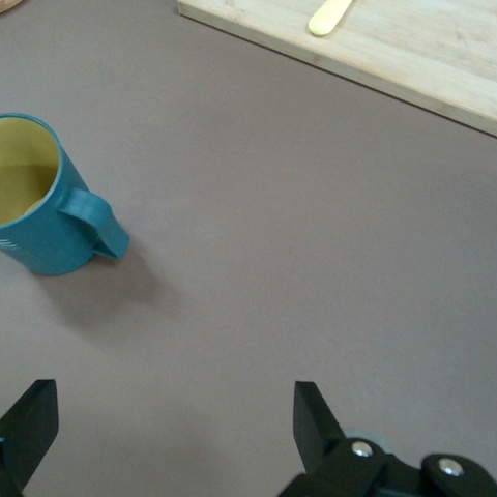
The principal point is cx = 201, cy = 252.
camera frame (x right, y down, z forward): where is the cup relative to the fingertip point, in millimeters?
[-134, -114, 134]
